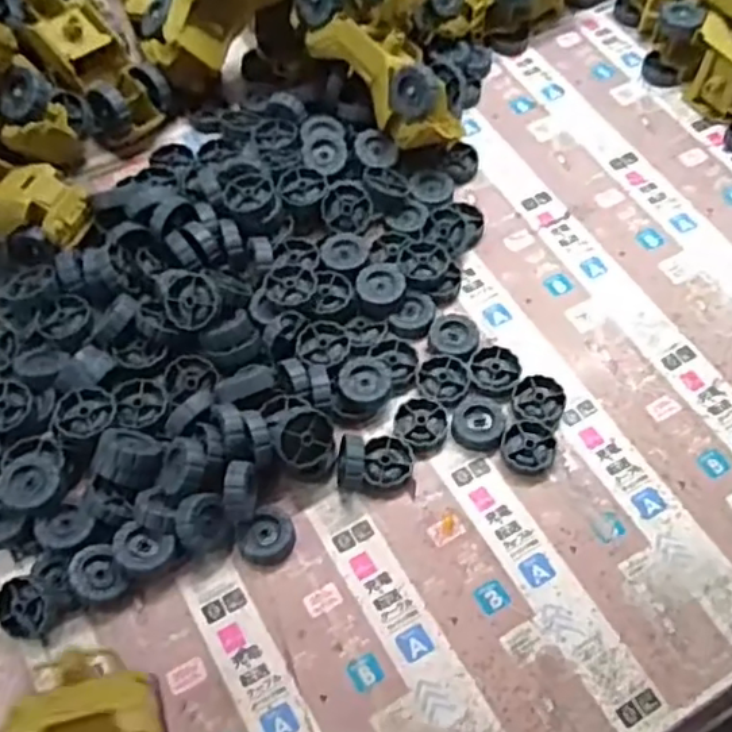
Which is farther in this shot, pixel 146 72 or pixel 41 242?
pixel 146 72

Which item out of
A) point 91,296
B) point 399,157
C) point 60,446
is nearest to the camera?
point 60,446

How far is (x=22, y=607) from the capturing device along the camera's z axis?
469mm

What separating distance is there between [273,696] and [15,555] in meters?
0.199

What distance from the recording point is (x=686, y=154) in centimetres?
69.1

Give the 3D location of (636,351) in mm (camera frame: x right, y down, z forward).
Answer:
(209, -9, 574)

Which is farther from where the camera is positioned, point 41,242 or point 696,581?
point 41,242

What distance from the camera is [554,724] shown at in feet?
1.398

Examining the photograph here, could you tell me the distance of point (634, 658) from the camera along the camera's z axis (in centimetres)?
44.4

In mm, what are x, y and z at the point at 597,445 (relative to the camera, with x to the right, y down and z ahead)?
(168, 58, 532)

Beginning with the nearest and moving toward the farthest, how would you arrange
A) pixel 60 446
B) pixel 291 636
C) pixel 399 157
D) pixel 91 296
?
pixel 291 636 → pixel 60 446 → pixel 91 296 → pixel 399 157

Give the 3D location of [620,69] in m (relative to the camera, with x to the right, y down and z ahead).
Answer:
(0.247, -0.279, 0.756)

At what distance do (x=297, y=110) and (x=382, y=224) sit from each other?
0.428ft

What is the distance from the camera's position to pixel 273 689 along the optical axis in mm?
448

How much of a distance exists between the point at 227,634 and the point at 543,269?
0.375 m

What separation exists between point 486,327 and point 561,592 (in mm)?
219

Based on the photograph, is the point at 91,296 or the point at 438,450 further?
the point at 91,296

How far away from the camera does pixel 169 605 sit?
482mm

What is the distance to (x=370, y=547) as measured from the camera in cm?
49.7

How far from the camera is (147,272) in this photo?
0.609 meters

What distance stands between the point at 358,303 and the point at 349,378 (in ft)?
0.236

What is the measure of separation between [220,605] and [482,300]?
0.310m

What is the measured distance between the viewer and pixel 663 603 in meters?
0.462
